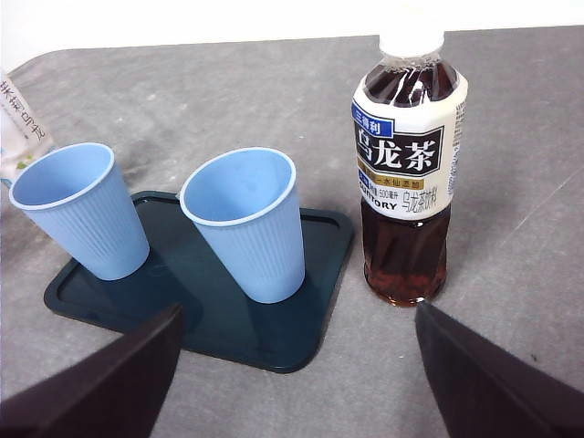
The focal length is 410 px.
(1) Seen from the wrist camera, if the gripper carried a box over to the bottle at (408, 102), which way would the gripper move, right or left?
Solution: Right.
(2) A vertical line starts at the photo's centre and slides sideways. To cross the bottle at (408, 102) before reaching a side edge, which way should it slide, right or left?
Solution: Right.
